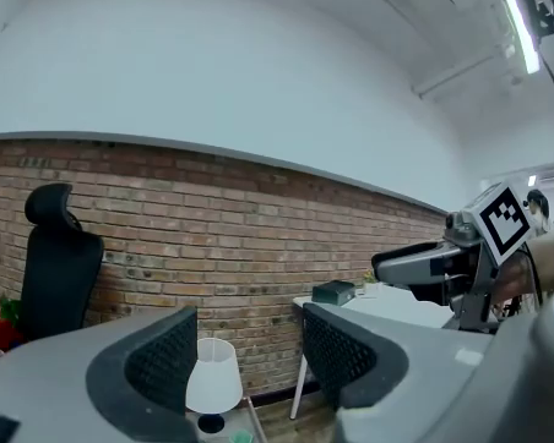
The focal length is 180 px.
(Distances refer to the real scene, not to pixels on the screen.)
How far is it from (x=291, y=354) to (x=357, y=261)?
0.74 metres

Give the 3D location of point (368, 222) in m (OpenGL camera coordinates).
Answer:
(0.666, -0.008, -1.313)

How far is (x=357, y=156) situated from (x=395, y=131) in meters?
0.64

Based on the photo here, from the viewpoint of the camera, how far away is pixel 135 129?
1.909ft

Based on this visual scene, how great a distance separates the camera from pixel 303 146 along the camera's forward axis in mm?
919

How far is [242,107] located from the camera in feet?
2.57

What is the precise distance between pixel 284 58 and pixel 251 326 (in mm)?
1557

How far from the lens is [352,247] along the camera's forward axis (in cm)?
122.9

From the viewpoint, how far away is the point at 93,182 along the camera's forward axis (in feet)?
2.00

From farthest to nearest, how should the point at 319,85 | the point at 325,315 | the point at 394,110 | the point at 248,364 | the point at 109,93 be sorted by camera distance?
the point at 394,110 > the point at 319,85 > the point at 248,364 > the point at 109,93 > the point at 325,315

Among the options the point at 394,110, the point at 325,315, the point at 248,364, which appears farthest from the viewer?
the point at 394,110

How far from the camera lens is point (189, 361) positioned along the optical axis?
0.261 ft

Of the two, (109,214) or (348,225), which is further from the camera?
(348,225)

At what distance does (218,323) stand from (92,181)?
92.5cm

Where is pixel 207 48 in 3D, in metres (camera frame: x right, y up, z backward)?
(-0.337, 0.918, -0.712)

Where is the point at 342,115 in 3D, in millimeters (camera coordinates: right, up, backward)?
(429, 664, -1066)

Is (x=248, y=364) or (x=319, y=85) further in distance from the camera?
(x=319, y=85)

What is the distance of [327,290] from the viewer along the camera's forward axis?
34.96 inches

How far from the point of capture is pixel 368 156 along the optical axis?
1144 mm

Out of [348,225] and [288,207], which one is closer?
[288,207]

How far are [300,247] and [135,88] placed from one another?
45.66 inches

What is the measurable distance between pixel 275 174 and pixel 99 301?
1.10 metres

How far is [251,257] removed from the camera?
0.93 m
